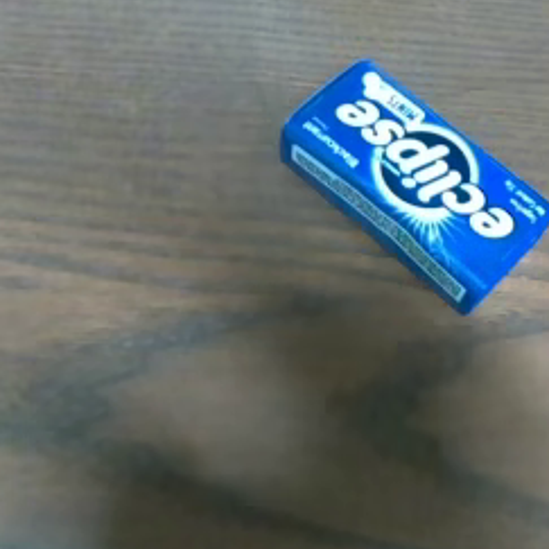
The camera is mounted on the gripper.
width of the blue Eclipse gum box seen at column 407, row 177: 3.9 centimetres
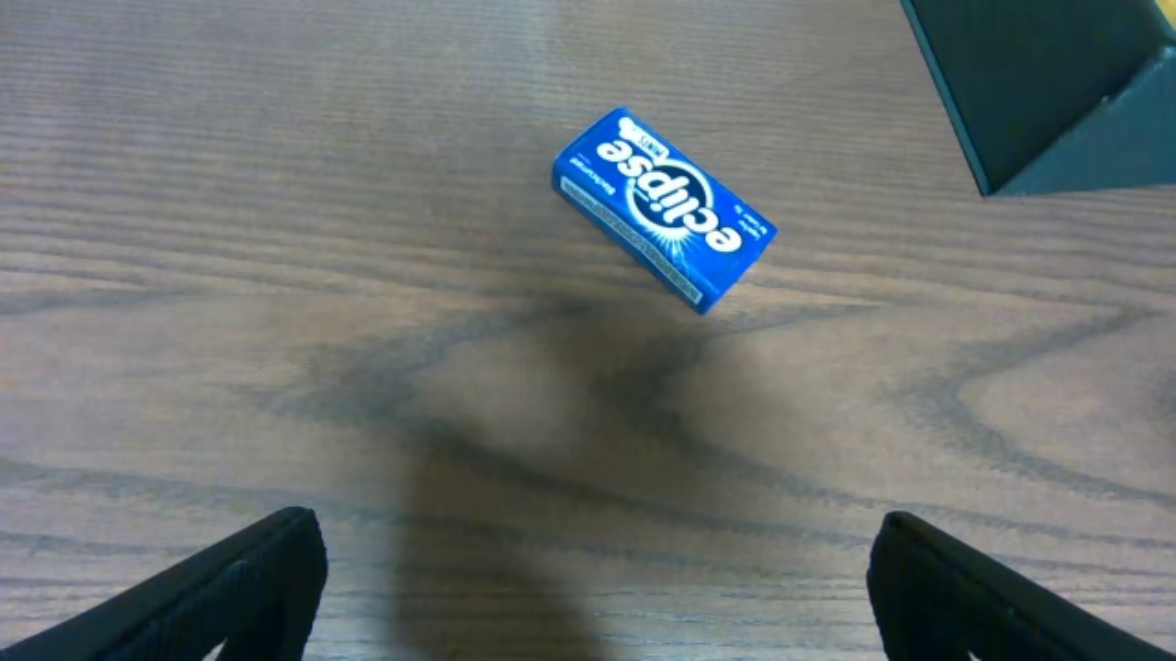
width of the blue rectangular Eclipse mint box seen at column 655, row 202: 3.8 centimetres
